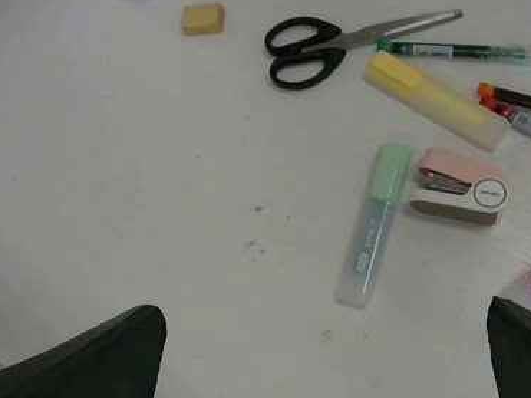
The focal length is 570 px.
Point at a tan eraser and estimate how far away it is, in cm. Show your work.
Position in the image: (204, 19)
Opposite edges: (181, 20), (223, 20)
Apparent size = 223 - 181 = 42 px
Physical size ≈ 3.7 cm
Distance = focal length * physical size / apparent size = 570 * 3.7 / 42 = 50.2 cm
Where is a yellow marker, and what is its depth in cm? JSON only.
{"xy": [435, 99], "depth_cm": 41.1}
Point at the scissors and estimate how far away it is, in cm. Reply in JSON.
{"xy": [342, 42], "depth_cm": 45.0}
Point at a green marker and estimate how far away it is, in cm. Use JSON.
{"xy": [370, 243], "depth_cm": 39.1}
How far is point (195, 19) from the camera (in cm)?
47.4
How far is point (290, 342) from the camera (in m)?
0.392
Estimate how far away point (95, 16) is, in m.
0.510
